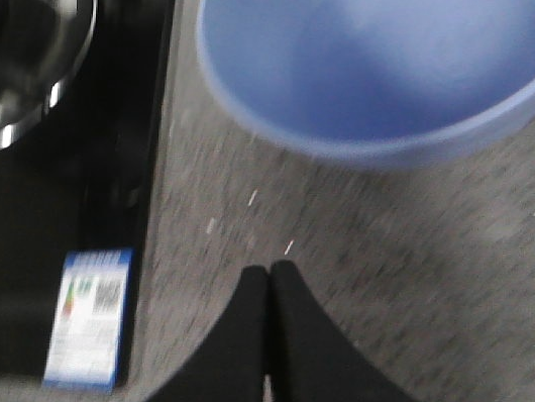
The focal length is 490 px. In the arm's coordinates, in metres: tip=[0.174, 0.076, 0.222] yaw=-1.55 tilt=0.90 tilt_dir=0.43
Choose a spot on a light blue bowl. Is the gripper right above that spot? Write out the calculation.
Light blue bowl: pixel (389, 45)
Spot straight below the gripper: (386, 338)
Offset right in the picture ≈ 0.021 m
Offset up in the picture ≈ 0.132 m
Picture right, in the arm's axes = (cos(yaw), sin(yaw)) = (cos(-1.55), sin(-1.55)) = (0.021, -1.000)
Picture up, in the arm's axes = (-sin(yaw), cos(yaw)) = (1.000, 0.021)
Move = offset right · picture right + offset up · picture up = 0.021 · (0.021, -1.000) + 0.132 · (1.000, 0.021) = (0.132, -0.018) m
Target = tip + move = (0.174, 0.076) + (0.132, -0.018) = (0.306, 0.058) m
Distance to move = √(0.132² + (-0.018)²) = 0.133 m
Lined up (within 0.02 m)? 0.133 ≥ 0.02, so no
